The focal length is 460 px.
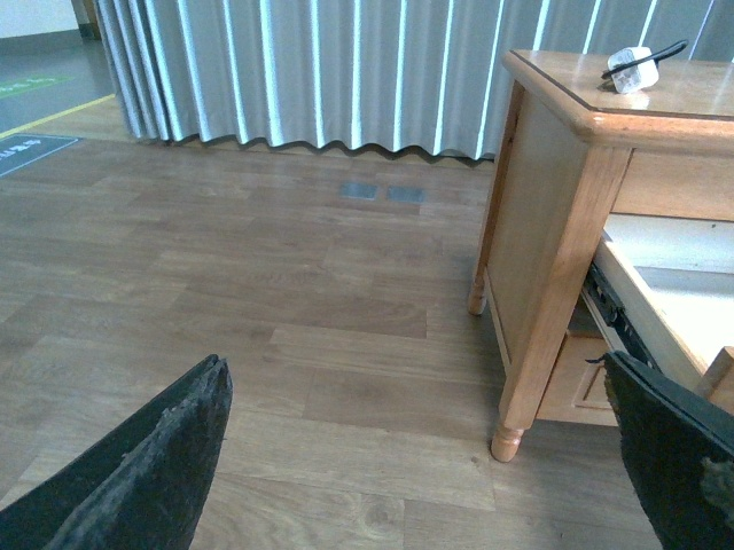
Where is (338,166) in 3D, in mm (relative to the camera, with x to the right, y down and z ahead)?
(-106, -439, 1743)

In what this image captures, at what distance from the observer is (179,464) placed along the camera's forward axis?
7.7 centimetres

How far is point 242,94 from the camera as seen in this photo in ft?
5.746

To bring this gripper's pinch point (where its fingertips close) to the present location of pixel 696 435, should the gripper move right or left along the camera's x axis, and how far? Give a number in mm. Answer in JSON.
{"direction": "right", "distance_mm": 43}

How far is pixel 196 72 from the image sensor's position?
5.572 ft

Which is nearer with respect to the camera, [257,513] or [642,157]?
[642,157]

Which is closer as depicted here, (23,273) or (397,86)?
(23,273)

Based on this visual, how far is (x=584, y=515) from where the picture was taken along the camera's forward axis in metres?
0.614

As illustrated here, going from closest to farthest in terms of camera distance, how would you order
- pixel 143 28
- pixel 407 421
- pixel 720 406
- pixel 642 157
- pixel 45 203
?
pixel 720 406 < pixel 642 157 < pixel 407 421 < pixel 45 203 < pixel 143 28

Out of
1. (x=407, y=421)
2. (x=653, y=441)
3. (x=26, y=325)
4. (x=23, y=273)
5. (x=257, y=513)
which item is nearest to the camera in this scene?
(x=653, y=441)

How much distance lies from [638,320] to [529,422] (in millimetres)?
280

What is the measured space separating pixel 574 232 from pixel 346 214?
39.04 inches

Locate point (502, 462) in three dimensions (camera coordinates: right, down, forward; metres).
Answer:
(0.204, 0.270, 0.681)

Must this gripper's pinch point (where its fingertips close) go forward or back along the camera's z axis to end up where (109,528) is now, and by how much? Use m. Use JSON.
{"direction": "back", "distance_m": 0.042}

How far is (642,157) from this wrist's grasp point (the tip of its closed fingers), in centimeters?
39.7

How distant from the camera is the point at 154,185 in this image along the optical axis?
153.2 centimetres

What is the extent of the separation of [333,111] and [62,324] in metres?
1.249

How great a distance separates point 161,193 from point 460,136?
1.119 m

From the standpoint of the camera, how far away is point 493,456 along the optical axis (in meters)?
0.687

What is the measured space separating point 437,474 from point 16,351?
0.800 meters

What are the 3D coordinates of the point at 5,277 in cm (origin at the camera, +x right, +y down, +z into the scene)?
(-83.7, -0.9, 104.9)

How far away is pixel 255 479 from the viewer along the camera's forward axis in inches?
25.45

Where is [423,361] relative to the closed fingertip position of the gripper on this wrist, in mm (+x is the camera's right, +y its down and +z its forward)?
(97, 132, 763)

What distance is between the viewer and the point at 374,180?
163.2 cm

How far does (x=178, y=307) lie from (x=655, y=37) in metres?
1.581

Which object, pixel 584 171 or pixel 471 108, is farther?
pixel 471 108

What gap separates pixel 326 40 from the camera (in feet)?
5.351
